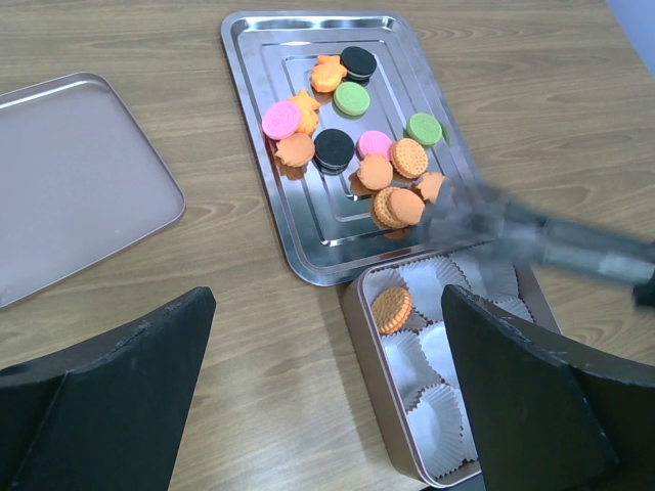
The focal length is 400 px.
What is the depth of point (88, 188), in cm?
36.3
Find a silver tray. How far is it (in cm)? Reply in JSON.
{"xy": [331, 237], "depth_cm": 41.5}
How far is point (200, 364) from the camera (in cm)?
13.7
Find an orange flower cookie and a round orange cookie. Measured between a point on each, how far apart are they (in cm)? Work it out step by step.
Orange flower cookie: at (329, 74), depth: about 46.9 cm
Round orange cookie: at (407, 153), depth: about 45.8 cm
Gap in the image plane: about 13.3 cm
Depth gap = 46.9 - 45.8 = 1.1 cm
Straight-line distance = sqrt(gap in the image plane^2 + depth gap^2) = sqrt(13.3^2 + 1.1^2) = 13.3 cm
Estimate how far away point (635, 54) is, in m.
0.693
